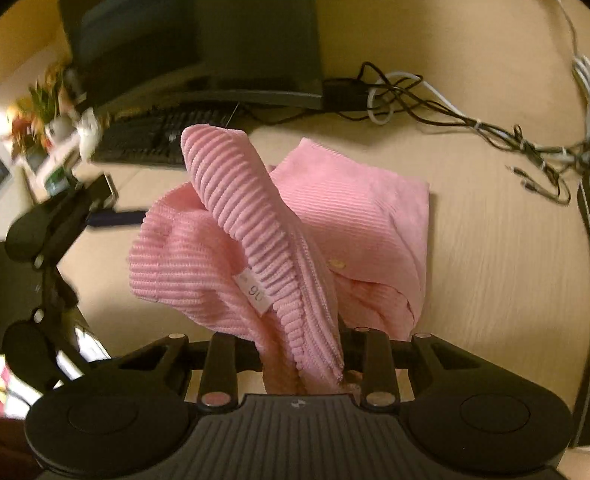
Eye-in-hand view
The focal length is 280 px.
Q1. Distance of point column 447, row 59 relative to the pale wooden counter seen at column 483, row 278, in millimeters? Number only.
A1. 336

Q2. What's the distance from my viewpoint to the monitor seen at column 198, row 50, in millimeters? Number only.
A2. 314

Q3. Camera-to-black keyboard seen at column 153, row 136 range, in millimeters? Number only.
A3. 472

